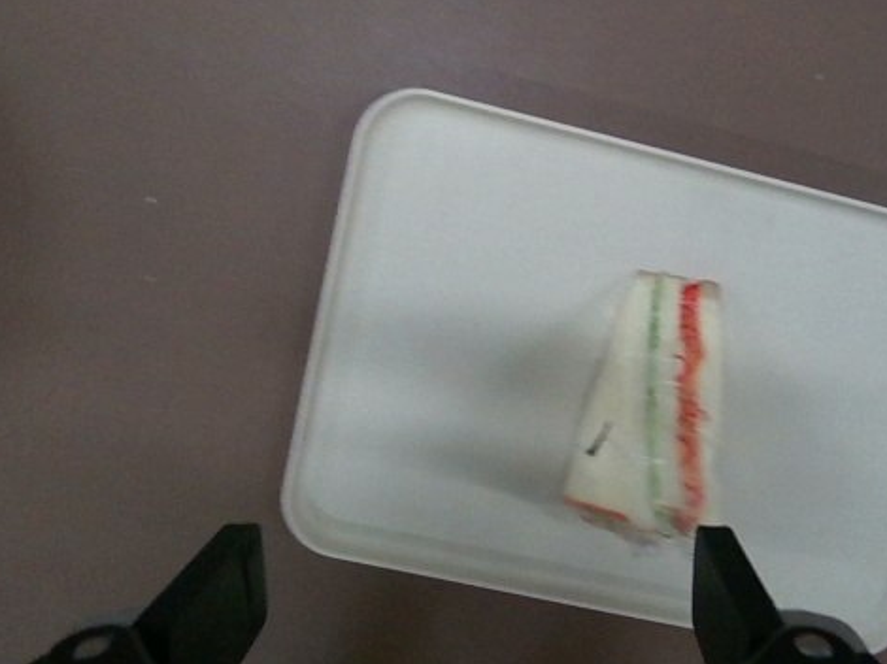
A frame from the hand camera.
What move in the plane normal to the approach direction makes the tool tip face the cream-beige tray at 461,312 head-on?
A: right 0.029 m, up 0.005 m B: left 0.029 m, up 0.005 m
B

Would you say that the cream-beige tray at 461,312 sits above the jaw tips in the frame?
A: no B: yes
B

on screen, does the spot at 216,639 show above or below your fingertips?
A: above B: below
B

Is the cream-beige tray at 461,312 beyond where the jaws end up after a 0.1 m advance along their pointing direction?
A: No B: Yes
B

